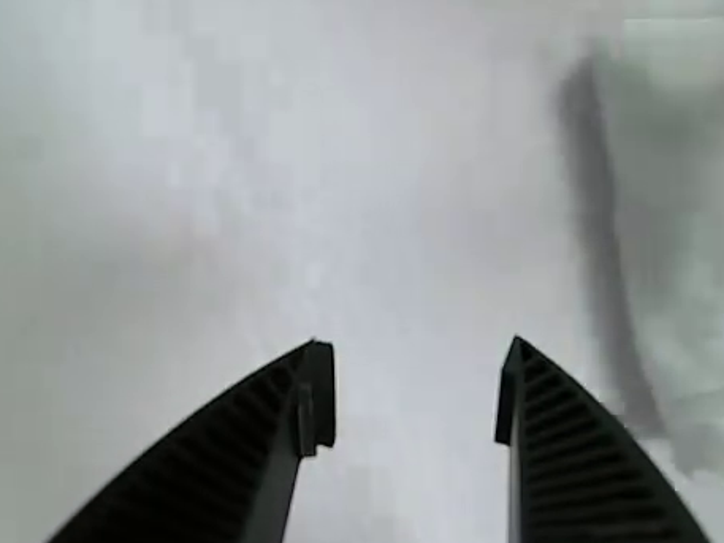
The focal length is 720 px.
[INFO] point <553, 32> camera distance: 22.0 centimetres
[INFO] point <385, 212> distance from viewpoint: 24.0 centimetres
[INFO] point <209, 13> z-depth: 23.7 centimetres
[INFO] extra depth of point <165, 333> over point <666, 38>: 4.7 centimetres
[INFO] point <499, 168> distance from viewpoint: 23.1 centimetres
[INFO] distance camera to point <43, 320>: 26.7 centimetres
